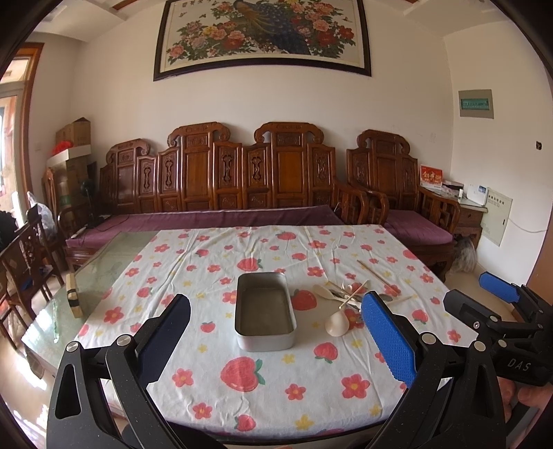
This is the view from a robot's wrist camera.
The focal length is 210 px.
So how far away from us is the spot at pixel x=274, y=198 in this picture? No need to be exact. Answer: Maybe 155 centimeters.
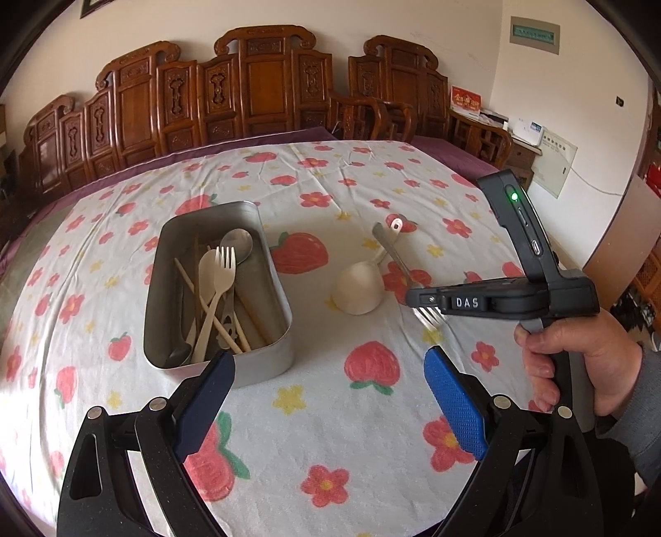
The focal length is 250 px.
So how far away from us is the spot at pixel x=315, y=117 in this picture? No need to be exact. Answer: Maybe 114 centimeters.
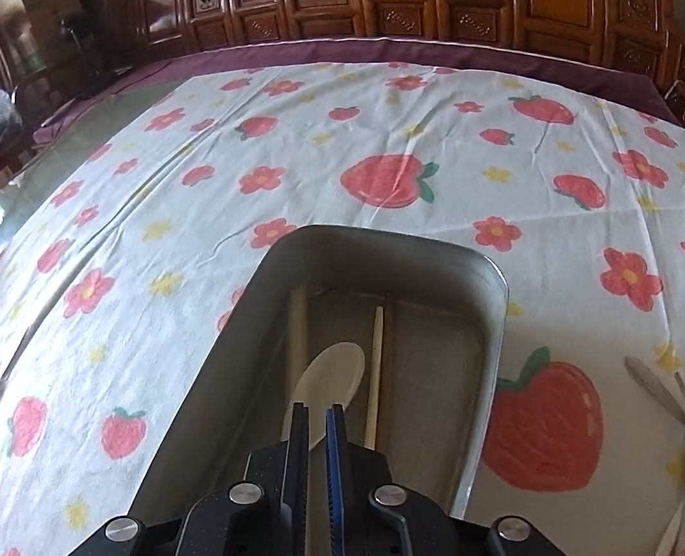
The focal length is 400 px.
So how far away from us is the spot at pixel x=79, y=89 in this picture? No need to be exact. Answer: Maybe 127 centimeters.
